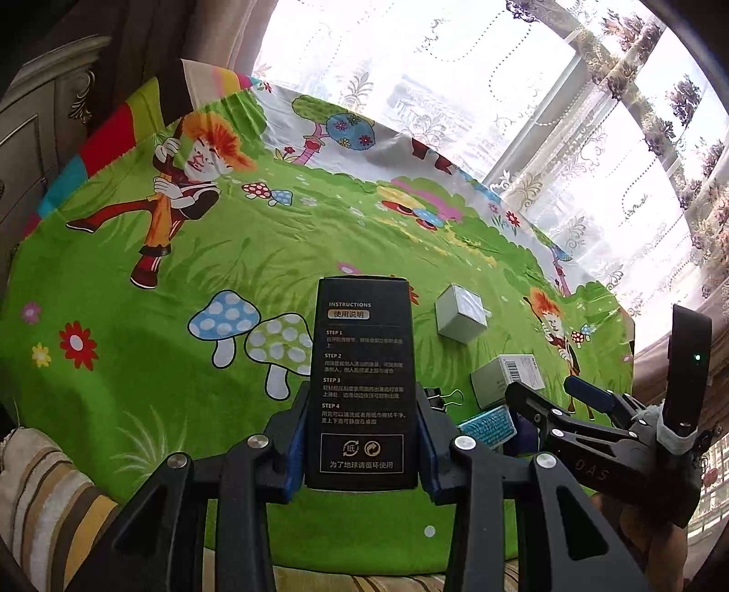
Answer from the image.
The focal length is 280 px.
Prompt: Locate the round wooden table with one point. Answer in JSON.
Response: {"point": null}

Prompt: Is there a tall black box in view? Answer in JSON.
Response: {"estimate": true}

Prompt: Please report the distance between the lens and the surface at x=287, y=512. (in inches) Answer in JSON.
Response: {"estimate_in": 5.2}

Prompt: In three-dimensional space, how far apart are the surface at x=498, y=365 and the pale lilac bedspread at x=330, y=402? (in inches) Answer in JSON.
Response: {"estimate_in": null}

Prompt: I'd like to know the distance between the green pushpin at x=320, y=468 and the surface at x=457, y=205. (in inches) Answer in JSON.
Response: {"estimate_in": null}

